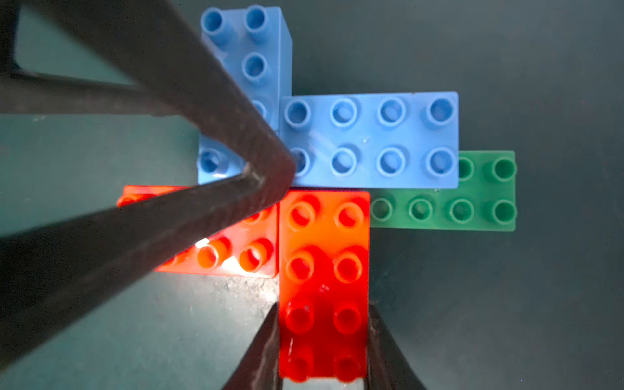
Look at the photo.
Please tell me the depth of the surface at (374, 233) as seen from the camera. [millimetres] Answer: Approximately 120 millimetres
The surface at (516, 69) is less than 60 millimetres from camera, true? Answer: No
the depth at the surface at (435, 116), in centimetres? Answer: Approximately 7.6 centimetres
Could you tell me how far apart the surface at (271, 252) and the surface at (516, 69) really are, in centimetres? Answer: Approximately 15.2 centimetres
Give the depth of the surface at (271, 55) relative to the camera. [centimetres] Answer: Approximately 8.5 centimetres
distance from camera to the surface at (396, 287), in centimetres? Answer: Approximately 11.8 centimetres
